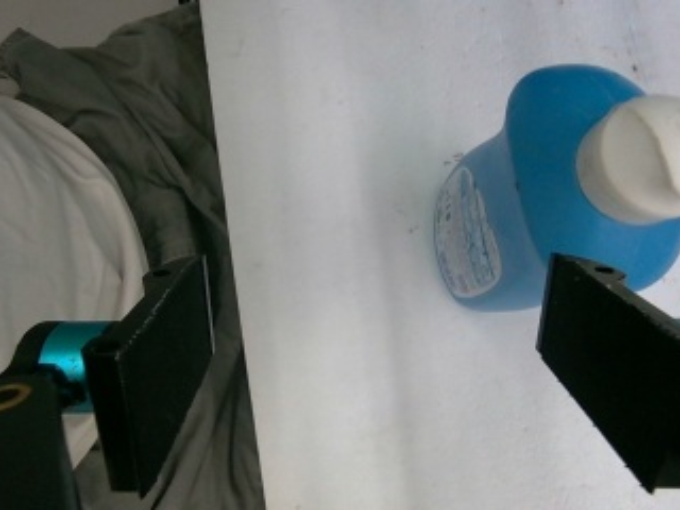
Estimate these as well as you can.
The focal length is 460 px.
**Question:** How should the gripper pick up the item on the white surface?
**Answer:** Grip its body firmly and keep it upright.

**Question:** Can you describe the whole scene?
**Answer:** A blue plastic container with a white cap and a label stands on a scuffed white surface, towards the right. On the left, past the surface's edge, there is dark grey-green fabric and a round, whitish item that looks like a basket or tub with pale cloth. Two black gripper fingers reach in from the left and right sides.

**Question:** From the camera's point of view, is pixel [181, 468] or pixel [517, 489] farther away?
**Answer:** pixel [181, 468]

**Question:** I want to know how far pixel [430, 277] is from the bottle at [534, 224]. Answer in cm.
**Answer:** 16.1 cm

**Question:** If you measured from the camera, would pixel [430, 277] or the bottle at [534, 224] be closer?
**Answer:** the bottle at [534, 224]

**Question:** Which is nearest the camera out of pixel [445, 175] and pixel [56, 360]?
**Answer:** pixel [56, 360]

